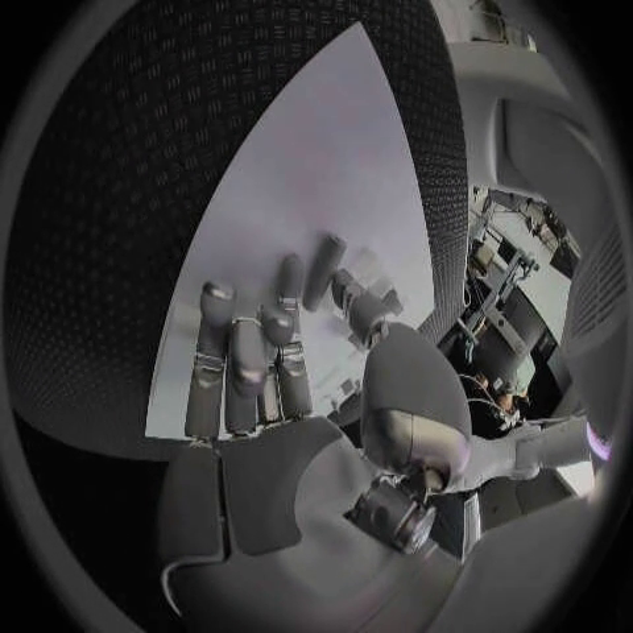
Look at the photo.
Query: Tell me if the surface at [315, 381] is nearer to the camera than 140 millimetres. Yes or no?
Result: no
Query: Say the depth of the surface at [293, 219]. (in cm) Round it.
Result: 10 centimetres
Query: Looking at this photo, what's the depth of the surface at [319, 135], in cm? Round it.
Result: 8 centimetres
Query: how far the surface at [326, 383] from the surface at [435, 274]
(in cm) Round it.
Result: 23 centimetres
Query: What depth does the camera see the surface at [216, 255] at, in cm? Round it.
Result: 9 centimetres
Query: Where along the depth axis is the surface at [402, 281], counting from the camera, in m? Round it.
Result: 0.20 metres
